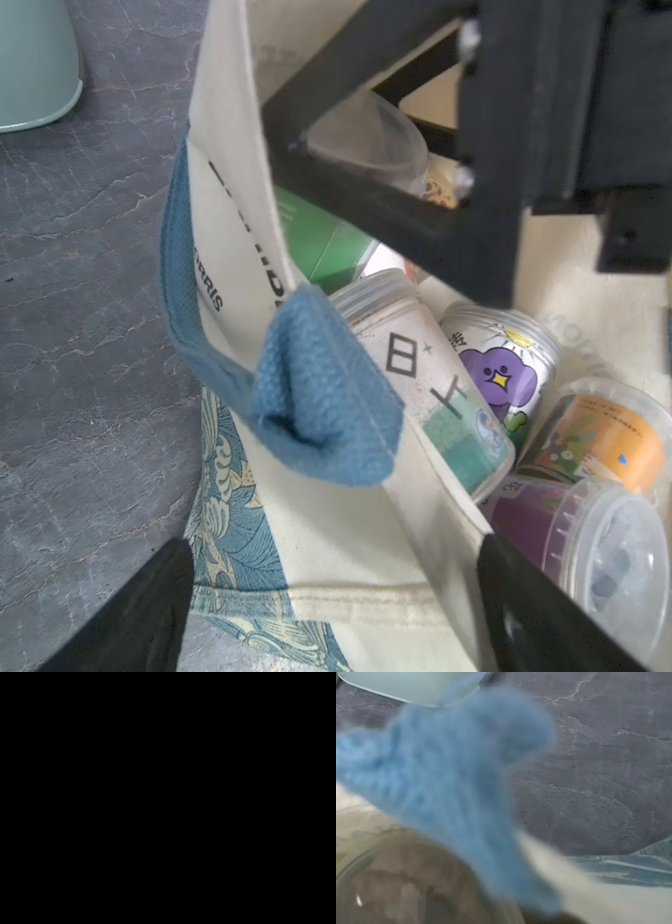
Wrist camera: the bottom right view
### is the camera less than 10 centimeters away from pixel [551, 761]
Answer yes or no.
no

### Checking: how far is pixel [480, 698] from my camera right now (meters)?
0.299

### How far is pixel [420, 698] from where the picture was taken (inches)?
11.0

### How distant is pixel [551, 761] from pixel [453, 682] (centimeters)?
11.3

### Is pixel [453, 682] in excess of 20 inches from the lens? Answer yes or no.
no

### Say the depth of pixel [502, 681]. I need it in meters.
0.307

